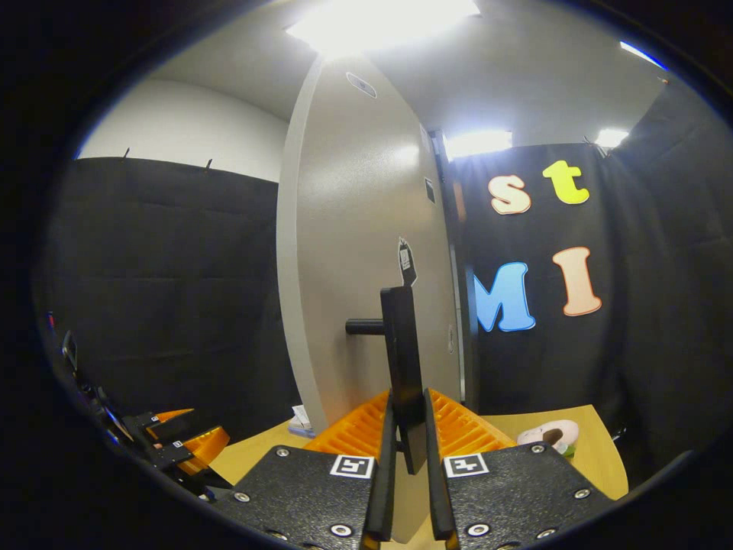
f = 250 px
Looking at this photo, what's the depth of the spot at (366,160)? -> That's 7.9in.
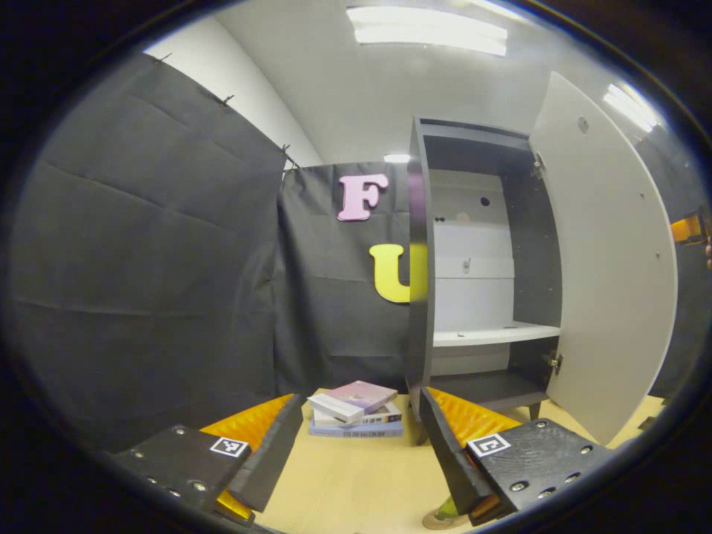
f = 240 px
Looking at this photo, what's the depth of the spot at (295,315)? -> That's 40.9in.
